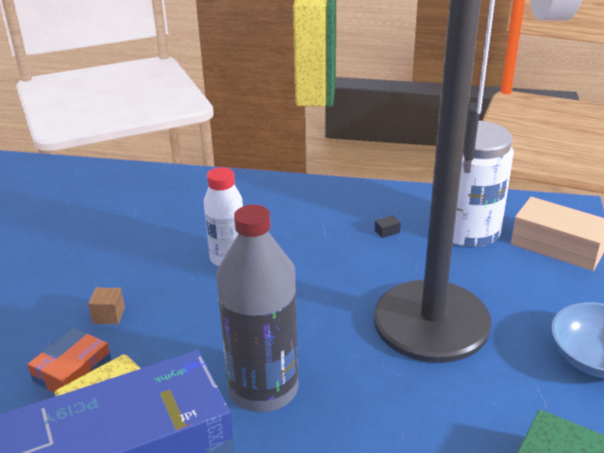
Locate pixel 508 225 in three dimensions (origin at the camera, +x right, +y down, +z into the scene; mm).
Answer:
(269, -2, 968)

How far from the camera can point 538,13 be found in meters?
0.658

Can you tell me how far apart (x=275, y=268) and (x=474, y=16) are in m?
0.267

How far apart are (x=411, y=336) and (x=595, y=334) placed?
0.198 metres

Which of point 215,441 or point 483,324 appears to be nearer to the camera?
point 215,441

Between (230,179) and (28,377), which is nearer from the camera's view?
(28,377)

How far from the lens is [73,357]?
2.453 feet

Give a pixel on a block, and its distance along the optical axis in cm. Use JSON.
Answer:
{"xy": [387, 226], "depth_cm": 94.2}

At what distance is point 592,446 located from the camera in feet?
2.042

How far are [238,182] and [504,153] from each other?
1.268 ft

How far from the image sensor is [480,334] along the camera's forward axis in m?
0.777

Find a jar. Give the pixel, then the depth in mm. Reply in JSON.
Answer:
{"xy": [484, 188], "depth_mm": 873}

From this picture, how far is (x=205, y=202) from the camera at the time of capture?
87.1cm

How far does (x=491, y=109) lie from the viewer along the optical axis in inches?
74.45

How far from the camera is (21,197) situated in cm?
104.5

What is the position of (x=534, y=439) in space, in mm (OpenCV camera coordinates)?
(198, 181, 631)

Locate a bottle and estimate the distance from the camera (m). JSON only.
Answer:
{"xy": [258, 315], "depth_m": 0.648}

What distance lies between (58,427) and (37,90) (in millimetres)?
1767

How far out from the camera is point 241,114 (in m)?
2.379
